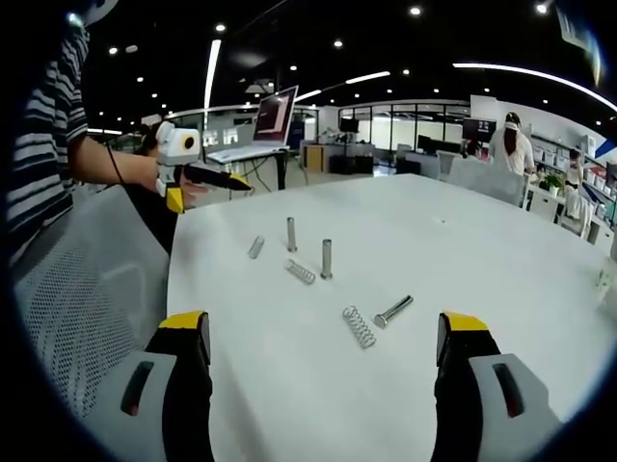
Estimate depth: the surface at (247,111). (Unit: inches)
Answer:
185.7 inches
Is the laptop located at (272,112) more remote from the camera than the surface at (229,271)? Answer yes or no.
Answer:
yes
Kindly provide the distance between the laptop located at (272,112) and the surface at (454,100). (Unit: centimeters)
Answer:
553.2 centimeters
